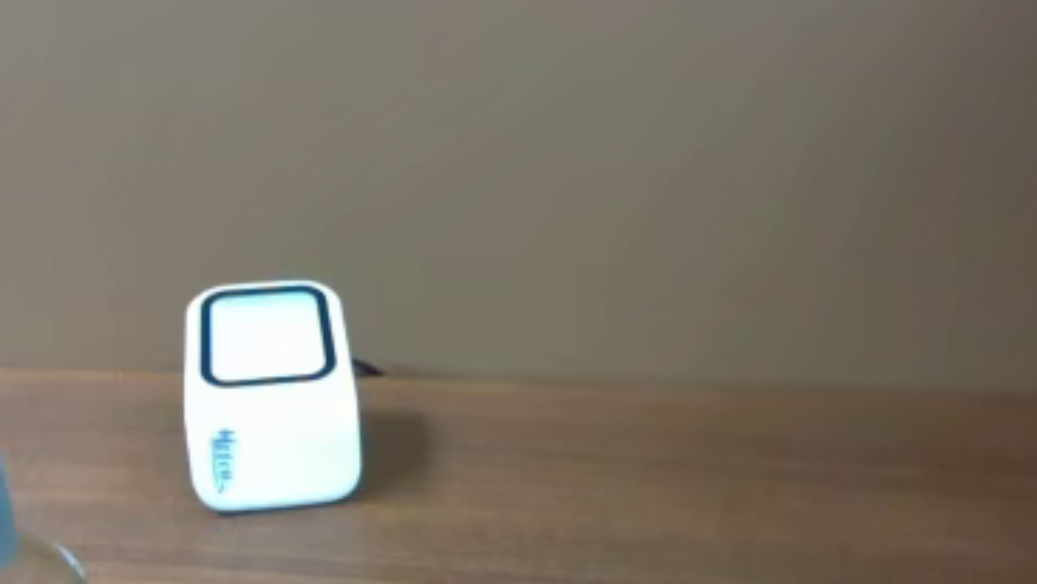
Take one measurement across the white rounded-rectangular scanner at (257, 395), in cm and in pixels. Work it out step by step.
Actual size ≈ 8.7 cm
Endpoints: (186, 402), (352, 388)
Apparent size = √((352 − 186)² + (402 − 388)²) = 167 px
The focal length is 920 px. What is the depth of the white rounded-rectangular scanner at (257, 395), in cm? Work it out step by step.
Depth = focal length × actual size ÷ apparent size = 920 × 8.7 ÷ 167 = 47.9 cm
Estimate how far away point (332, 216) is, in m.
0.60
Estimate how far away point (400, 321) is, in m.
0.63
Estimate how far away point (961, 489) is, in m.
0.49
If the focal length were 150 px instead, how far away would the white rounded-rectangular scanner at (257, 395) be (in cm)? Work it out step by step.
Depth = focal length × actual size ÷ apparent size = 150 × 8.7 ÷ 167 = 7.8 cm
